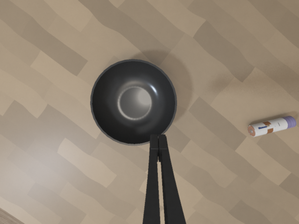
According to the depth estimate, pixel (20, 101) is 277 millimetres from the camera.
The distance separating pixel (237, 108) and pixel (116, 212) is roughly 302 millimetres.
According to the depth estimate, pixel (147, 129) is 269 millimetres from the camera.
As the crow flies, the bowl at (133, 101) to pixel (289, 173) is 323 millimetres.
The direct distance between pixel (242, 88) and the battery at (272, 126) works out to 79 millimetres.
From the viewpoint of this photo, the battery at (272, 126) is 261 millimetres away.
